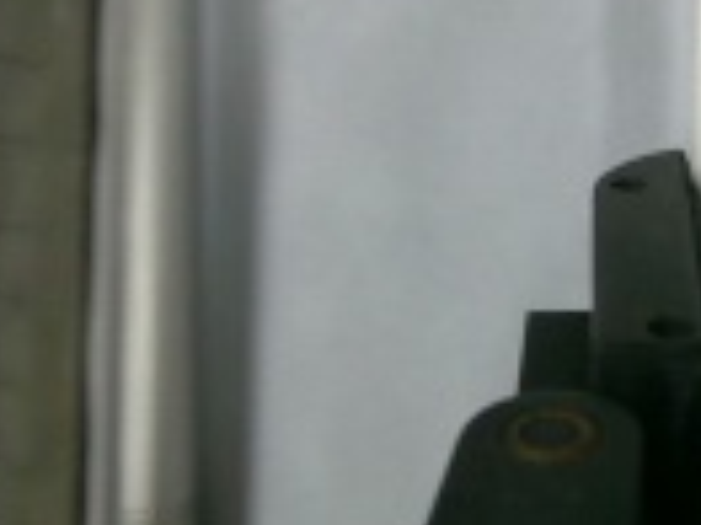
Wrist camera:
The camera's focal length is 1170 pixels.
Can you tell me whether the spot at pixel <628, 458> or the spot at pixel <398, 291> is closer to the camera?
The spot at pixel <628, 458>.

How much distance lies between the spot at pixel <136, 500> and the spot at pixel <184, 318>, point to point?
About 2.5 centimetres.

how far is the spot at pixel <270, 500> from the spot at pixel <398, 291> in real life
About 3.2 centimetres.

